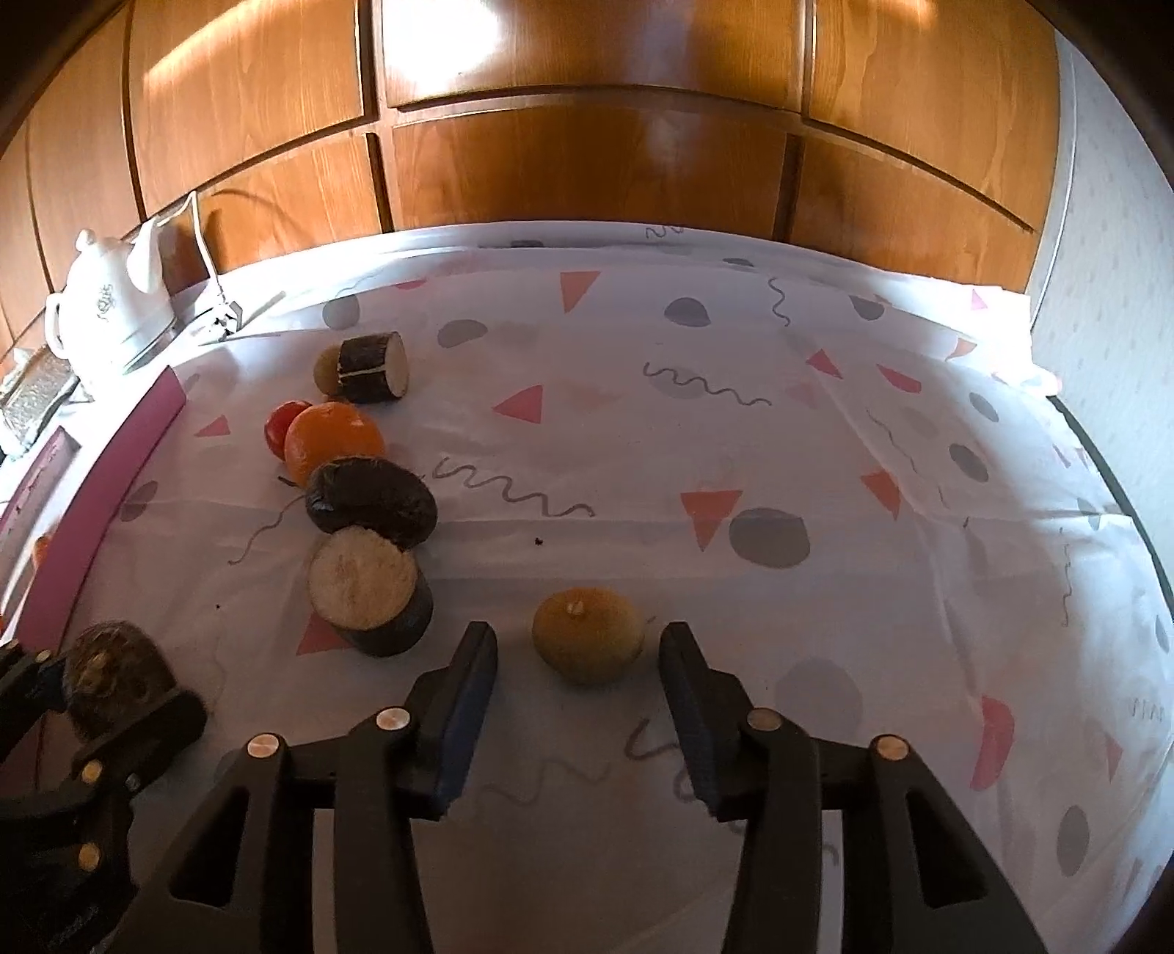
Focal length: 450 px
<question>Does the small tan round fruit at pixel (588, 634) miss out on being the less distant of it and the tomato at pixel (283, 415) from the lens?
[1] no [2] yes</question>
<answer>[1]</answer>
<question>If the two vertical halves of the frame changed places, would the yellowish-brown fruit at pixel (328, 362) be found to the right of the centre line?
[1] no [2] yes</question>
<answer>[2]</answer>
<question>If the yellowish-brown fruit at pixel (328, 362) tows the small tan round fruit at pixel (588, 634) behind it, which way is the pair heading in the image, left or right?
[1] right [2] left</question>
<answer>[2]</answer>
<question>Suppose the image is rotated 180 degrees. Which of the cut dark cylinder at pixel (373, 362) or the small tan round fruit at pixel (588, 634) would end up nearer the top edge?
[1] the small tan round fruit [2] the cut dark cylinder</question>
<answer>[1]</answer>
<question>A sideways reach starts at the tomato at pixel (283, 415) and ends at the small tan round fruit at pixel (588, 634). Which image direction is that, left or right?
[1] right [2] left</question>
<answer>[1]</answer>
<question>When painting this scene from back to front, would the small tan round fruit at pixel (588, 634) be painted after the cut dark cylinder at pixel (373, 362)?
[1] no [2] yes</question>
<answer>[2]</answer>
